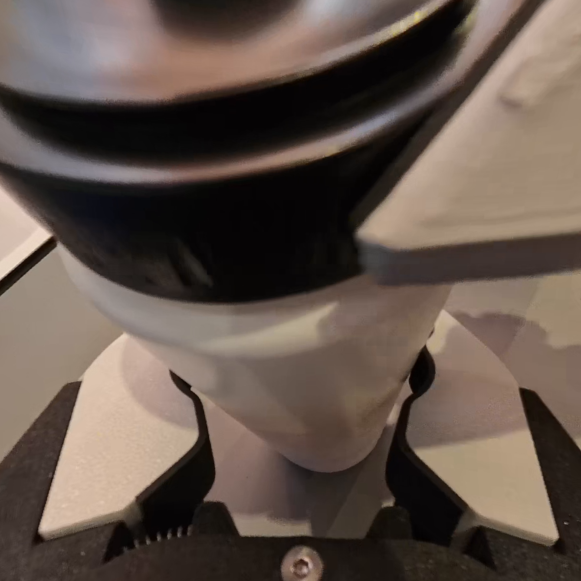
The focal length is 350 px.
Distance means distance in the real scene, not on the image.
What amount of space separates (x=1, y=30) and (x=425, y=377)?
94mm

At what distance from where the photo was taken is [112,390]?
8.4 cm

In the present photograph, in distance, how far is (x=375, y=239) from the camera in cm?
3.4

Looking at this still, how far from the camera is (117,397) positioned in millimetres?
82

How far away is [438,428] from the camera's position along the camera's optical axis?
72 millimetres

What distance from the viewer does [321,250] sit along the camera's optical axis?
35 millimetres

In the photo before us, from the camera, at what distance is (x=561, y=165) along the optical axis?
2.9 centimetres

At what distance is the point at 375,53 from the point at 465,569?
6.3cm

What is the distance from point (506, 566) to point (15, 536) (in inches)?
3.03

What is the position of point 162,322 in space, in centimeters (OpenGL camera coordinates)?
(-1.7, -0.5, -4.8)

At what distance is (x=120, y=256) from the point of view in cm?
3.6

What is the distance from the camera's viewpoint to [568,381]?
20.1cm

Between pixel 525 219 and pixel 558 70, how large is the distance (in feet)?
0.041

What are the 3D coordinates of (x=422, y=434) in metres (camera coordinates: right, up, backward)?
(0.028, -0.031, -0.071)

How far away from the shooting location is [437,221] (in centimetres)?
3.2

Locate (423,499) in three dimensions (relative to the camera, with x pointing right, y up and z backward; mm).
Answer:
(26, -41, -64)
